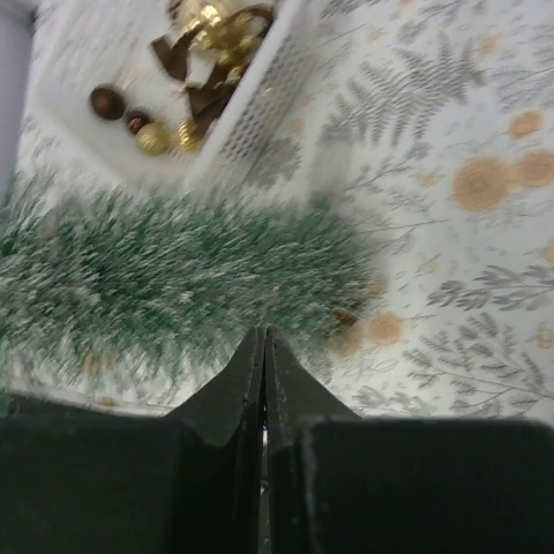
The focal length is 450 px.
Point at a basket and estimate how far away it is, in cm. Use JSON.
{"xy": [104, 37], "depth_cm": 59.1}
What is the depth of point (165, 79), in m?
0.584
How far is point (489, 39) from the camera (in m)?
0.377
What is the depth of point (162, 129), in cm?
54.3
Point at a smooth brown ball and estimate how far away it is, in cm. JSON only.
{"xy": [106, 98], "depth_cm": 58.3}
